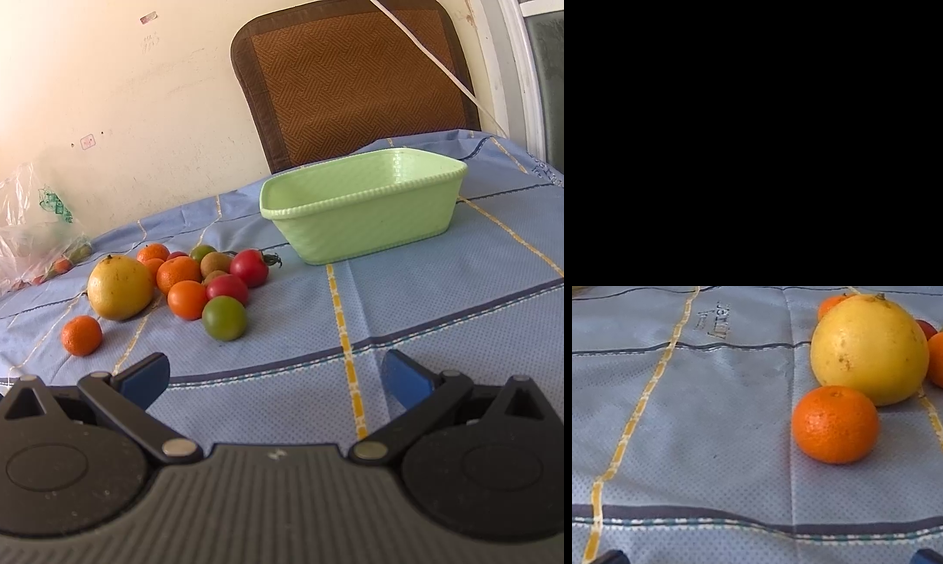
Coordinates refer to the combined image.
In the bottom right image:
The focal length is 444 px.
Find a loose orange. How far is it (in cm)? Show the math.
Location: (835, 425)
Opposite edges: (791, 425), (879, 425)
Apparent span = 879 - 791 = 88 px
True span ≈ 3.9 cm
Depth = focal length · true span / apparent span = 444 · 3.9 / 88 = 19.7 cm
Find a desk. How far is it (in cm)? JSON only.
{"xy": [706, 401], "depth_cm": 23.9}
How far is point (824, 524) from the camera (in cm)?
16.8
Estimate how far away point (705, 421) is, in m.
0.22
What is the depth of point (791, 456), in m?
0.20
